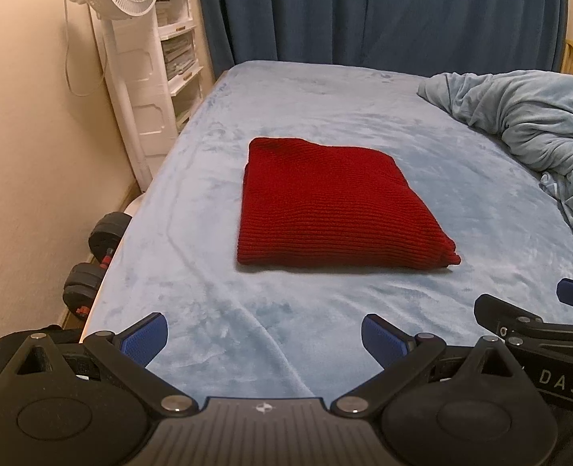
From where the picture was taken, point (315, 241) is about 369 millimeters away.
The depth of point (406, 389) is 67 millimeters.
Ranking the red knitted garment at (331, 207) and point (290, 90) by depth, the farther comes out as point (290, 90).
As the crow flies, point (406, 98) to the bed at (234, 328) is 1040 millimeters.
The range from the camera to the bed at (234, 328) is 328 millimeters.
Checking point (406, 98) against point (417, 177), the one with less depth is point (417, 177).
